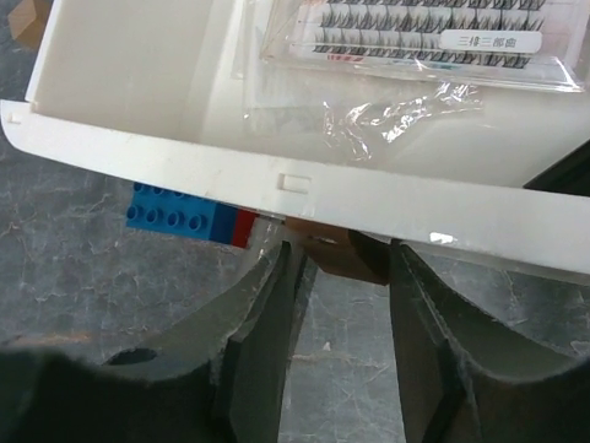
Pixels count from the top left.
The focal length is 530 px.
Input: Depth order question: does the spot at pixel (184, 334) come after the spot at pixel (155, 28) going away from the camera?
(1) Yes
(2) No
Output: (2) No
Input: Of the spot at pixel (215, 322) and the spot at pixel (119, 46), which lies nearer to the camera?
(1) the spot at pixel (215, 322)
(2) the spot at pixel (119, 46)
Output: (1) the spot at pixel (215, 322)
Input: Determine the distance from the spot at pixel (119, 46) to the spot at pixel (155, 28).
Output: 2.0 cm
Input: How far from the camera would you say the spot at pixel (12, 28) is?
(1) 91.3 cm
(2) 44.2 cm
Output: (2) 44.2 cm
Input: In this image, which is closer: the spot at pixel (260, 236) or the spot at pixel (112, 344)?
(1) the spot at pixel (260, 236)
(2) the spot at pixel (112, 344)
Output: (1) the spot at pixel (260, 236)
